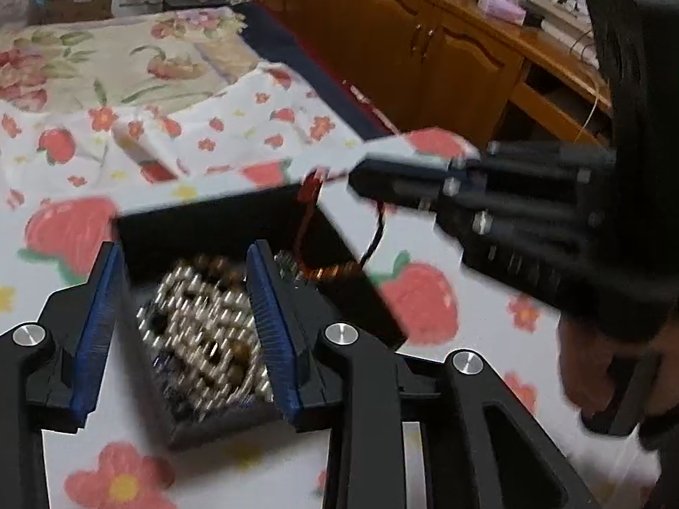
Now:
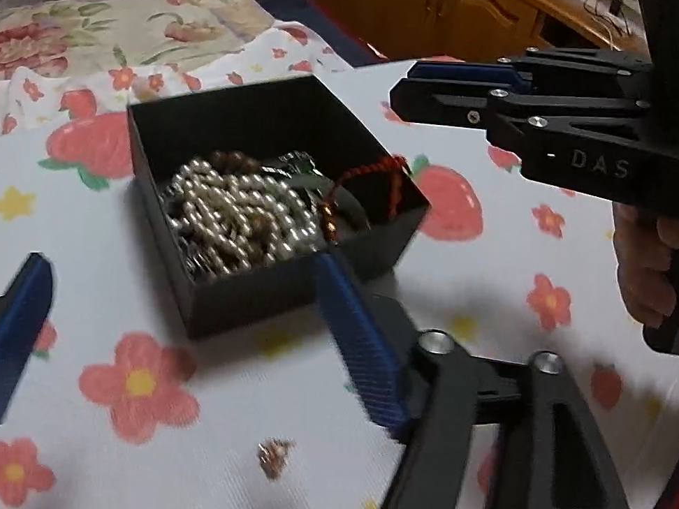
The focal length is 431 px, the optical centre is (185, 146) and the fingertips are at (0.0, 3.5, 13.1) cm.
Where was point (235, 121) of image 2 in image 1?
[219, 227]
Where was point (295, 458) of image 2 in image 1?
out of view
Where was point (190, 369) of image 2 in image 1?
[169, 477]
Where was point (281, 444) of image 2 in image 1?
out of view
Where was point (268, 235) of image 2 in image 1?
[248, 361]
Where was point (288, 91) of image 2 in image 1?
[270, 201]
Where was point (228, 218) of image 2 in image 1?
[208, 341]
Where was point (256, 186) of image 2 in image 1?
[237, 304]
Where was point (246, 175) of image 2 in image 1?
[228, 291]
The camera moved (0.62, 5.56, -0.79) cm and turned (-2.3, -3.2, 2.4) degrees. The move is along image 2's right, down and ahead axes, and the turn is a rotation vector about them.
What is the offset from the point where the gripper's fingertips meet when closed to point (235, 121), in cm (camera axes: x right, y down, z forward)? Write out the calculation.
In image 1: (219, 227)
Lens distortion: small
Without the rotation = (219, 227) rotated by (2.3, 3.2, -2.4) degrees = (246, 208)
Shift in y = 208 - 121 = 87 px
Pixels from centre = 208 - 146 = 62 px
Depth = (focal length · move down - pixels from centre · move ahead) / shift = (431 · 5.56 - 62 · (-0.79)) / 87 = (2396.36 - (-48.98)) / 87 = 2445.34 / 87 = 28.1 cm
Right of the camera = (x - centre x) · depth / focal length = (235 - 185) · 28.1 / 431 = 3.3 cm
Down from the camera = (y - centre y) · depth / focal length = (121 - 146) · 28.1 / 431 = -1.6 cm
From the fingertips = (right, down, depth) - fingertips = (3.3, -1.6, 28.1) - (0.0, 3.5, 13.1) = (3.3, -5.1, 15.0) cm
Would the fingertips close on that exact spot? no
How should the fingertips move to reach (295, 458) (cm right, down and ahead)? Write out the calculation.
In image 1: out of view, so can't triangulate
Depth ≈ 14.9 cm
Right of the camera ≈ 4.8 cm
Down from the camera ≈ 13.8 cm
From the fingertips = (right, down, depth) - fingertips = (4.8, 13.8, 14.9) - (0.0, 3.5, 13.1) = (4.8, 10.3, 1.8) cm
Would the fingertips close on that exact spot? no
